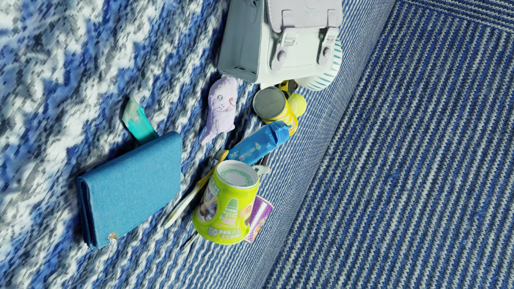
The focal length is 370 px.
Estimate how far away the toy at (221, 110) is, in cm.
57.2
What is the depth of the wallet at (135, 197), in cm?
43.2
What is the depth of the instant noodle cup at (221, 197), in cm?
66.5
